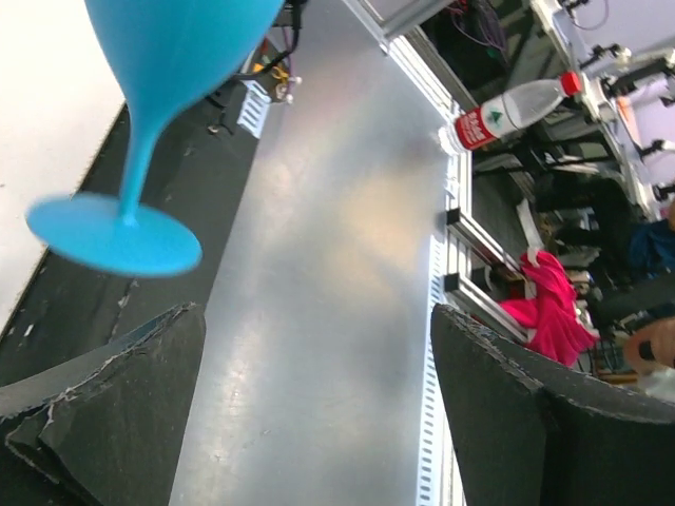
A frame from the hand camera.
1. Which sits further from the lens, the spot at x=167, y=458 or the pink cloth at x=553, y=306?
The pink cloth at x=553, y=306.
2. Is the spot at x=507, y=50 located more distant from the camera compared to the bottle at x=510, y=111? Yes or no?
Yes.
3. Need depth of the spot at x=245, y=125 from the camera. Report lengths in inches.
About 18.9 inches.
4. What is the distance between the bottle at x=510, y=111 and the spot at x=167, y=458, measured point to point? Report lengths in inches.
About 30.6 inches.
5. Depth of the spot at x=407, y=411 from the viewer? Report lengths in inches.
About 22.5 inches.
